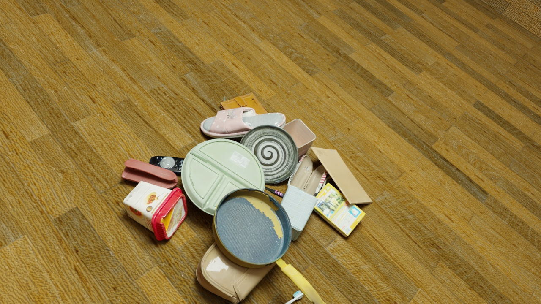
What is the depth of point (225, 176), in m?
1.010
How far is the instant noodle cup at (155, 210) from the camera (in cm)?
97.7
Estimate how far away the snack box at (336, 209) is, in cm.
111.7
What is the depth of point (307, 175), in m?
1.117
